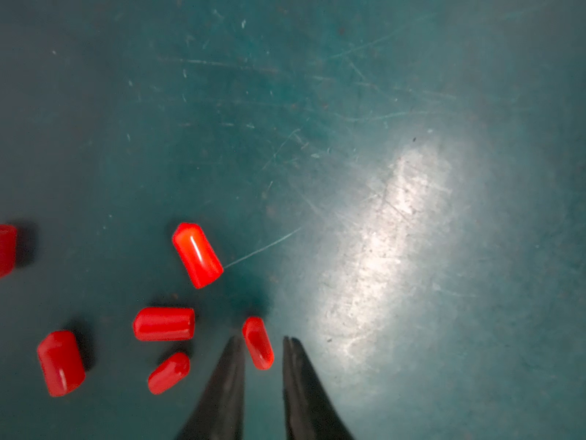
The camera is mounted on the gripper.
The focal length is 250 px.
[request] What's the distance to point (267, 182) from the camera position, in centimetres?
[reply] 9.8 centimetres.
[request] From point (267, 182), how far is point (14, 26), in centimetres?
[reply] 10.2 centimetres.
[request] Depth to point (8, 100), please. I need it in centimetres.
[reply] 7.6 centimetres.
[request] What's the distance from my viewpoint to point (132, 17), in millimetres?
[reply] 80 millimetres.
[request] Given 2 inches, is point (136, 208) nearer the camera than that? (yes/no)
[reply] No.
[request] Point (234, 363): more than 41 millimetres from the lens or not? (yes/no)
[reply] Yes.
